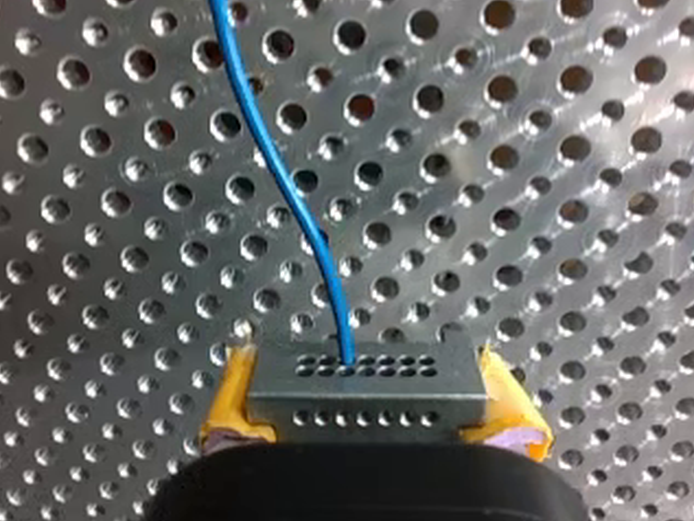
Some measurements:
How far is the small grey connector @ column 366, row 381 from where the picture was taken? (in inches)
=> 4.6 in
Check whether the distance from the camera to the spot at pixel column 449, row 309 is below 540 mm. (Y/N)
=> Y
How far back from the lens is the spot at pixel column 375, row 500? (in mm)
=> 75 mm
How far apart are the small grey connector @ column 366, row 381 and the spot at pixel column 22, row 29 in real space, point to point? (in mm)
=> 146 mm
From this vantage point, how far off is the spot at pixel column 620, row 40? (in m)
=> 0.180 m
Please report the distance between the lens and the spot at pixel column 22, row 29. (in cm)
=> 18.8 cm
